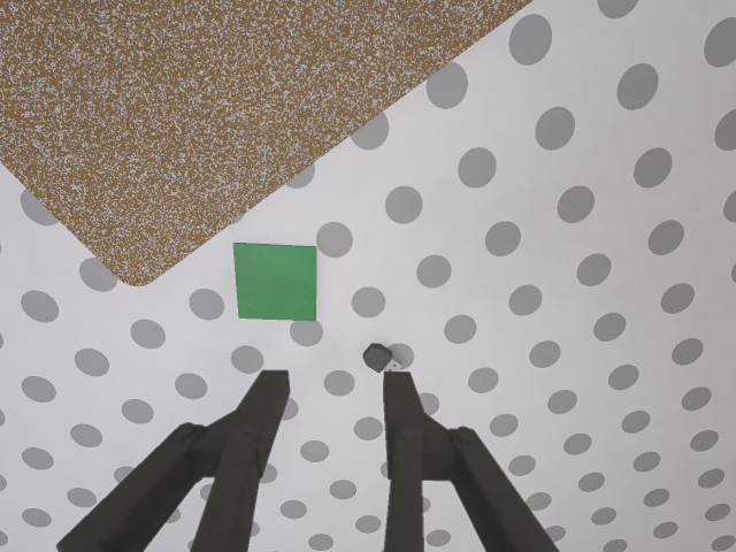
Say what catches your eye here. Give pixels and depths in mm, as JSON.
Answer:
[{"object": "tile", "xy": [275, 281], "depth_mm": 226}, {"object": "USB stick", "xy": [381, 359], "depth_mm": 242}]

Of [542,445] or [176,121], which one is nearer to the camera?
[176,121]

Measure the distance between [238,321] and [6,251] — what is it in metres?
0.158

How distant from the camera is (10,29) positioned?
0.177 meters

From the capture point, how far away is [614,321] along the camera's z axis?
0.818 ft

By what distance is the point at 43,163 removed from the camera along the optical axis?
199mm

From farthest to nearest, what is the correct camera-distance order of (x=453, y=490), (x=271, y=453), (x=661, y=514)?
(x=661, y=514) > (x=453, y=490) > (x=271, y=453)

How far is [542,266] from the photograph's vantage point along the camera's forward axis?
0.233 meters

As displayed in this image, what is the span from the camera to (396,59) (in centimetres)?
18.7

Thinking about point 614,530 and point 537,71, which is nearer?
point 537,71

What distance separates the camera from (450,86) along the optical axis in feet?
0.635

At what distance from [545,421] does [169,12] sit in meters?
0.392

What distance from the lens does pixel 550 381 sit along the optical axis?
26.6 centimetres

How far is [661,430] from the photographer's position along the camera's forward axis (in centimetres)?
28.7

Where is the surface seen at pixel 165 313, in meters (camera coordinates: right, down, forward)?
(-0.149, 0.027, 0.235)

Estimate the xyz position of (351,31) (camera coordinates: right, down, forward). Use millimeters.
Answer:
(-9, -139, 182)

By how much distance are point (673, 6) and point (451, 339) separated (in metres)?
0.241

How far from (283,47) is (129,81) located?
0.301ft
